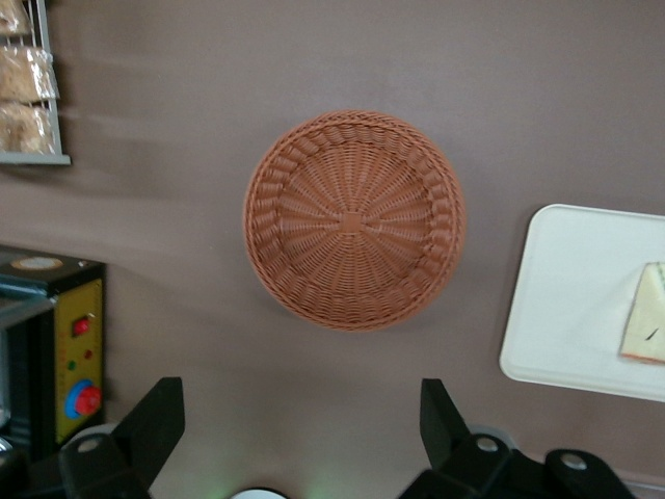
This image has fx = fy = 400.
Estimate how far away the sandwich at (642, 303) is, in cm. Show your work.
True size ≈ 13.0 cm
Endpoints: (642, 273), (642, 361)
Apparent size = 361 − 273 = 88 px
Depth = focal length × true size / apparent size = 400 × 13.0 / 88 = 59.1 cm
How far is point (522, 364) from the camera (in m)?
0.602
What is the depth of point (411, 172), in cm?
54.9
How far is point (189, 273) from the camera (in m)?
0.627
